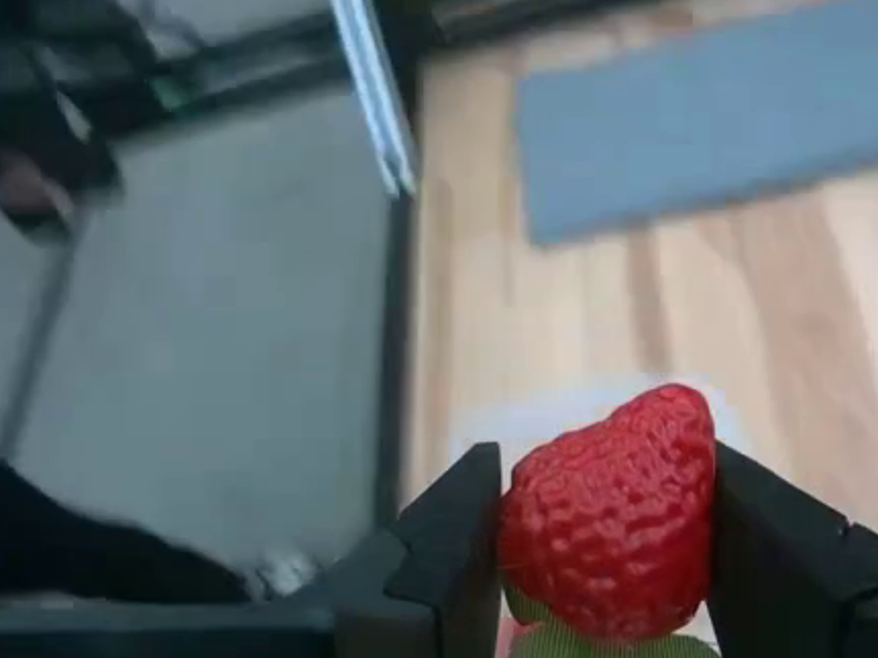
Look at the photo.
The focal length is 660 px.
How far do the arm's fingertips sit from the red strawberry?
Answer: About 2.5 centimeters straight-line.
